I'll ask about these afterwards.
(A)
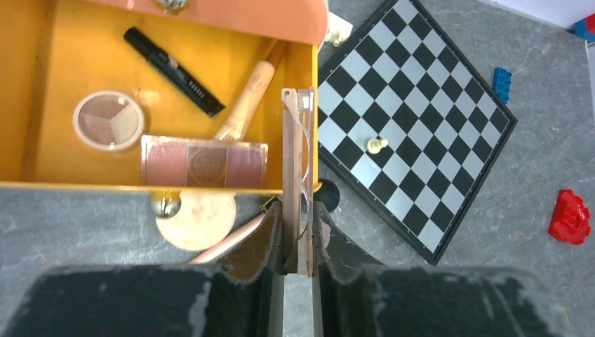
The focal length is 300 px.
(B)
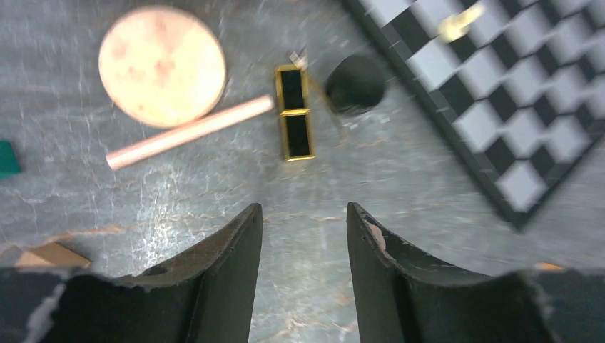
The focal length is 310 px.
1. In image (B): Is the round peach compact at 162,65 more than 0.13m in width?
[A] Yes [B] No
B
